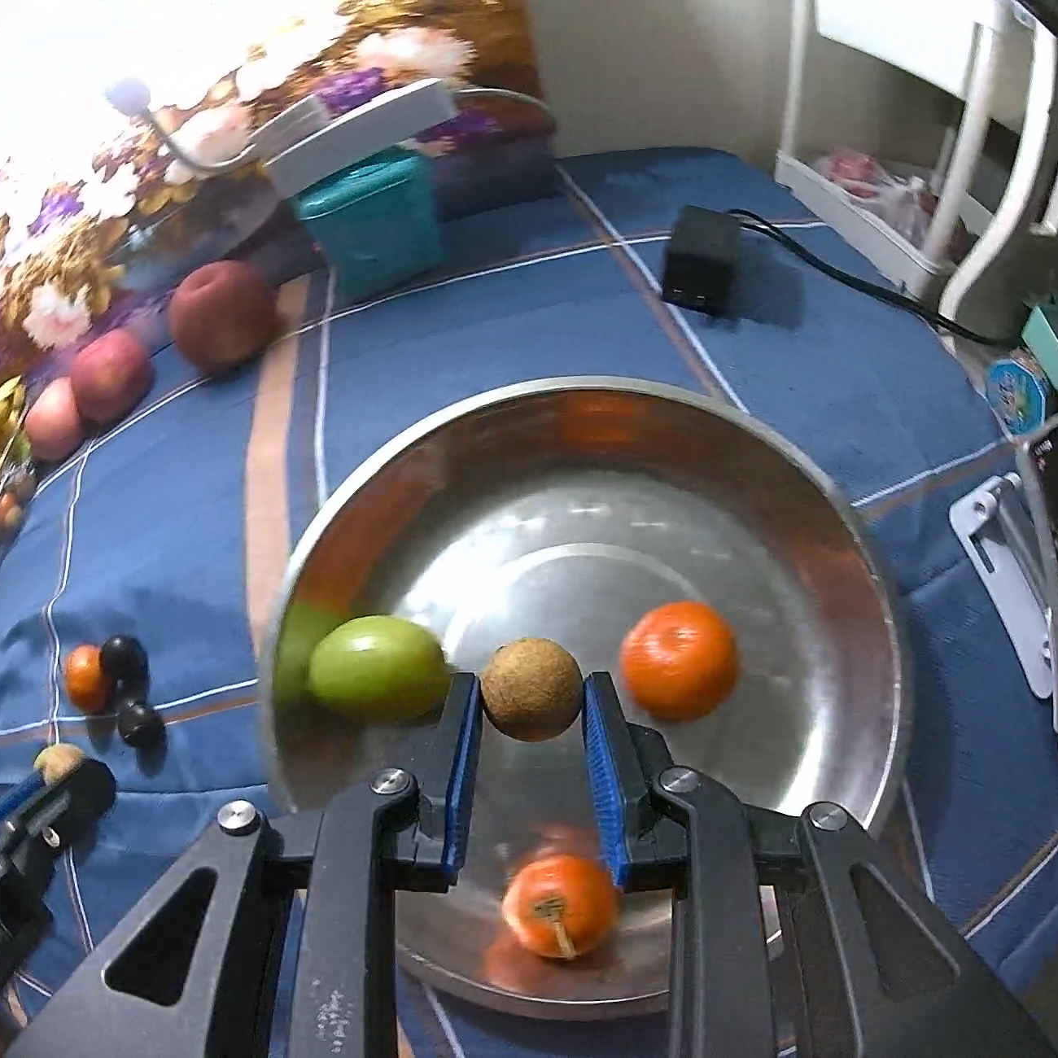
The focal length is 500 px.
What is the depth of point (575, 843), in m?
0.16
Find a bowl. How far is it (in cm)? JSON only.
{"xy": [837, 504], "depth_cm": 16.1}
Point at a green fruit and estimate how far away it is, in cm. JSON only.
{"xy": [374, 669], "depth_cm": 16.0}
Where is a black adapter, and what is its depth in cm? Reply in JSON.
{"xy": [699, 260], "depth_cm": 22.0}
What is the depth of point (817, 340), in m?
0.23
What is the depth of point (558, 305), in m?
0.26
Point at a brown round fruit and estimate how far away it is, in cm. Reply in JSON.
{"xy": [531, 687], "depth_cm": 11.0}
